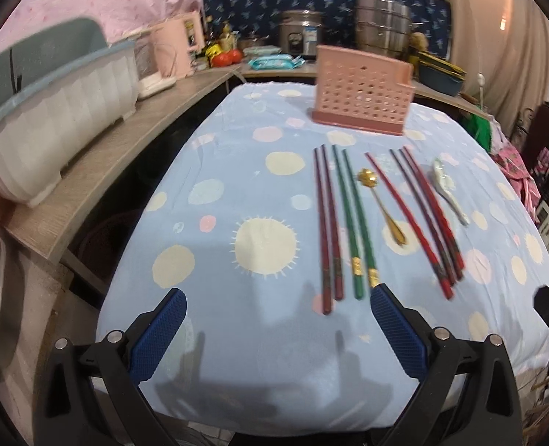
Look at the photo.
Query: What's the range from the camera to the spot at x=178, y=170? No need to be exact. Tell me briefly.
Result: Approximately 0.30 meters.
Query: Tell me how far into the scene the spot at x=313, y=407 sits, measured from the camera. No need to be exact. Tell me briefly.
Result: Looks like 0.12 meters.
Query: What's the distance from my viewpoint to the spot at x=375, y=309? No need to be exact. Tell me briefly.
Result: 0.10 meters.
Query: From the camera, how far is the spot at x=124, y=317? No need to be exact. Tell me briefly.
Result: Around 0.17 meters.
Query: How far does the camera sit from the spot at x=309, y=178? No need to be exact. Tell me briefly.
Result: About 0.28 meters.
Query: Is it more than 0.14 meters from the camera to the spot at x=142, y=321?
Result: No.
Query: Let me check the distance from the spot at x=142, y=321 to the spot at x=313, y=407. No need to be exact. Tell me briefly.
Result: Around 0.13 meters, point to point.
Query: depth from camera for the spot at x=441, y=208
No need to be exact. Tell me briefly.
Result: Depth: 0.24 meters.
